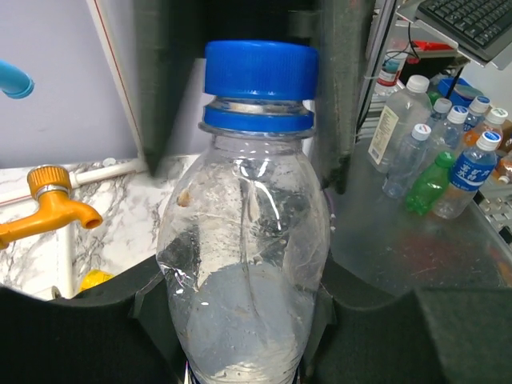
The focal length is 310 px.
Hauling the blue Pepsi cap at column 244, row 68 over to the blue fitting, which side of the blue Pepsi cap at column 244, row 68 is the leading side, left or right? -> left
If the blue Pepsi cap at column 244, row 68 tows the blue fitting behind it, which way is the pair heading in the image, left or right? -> right
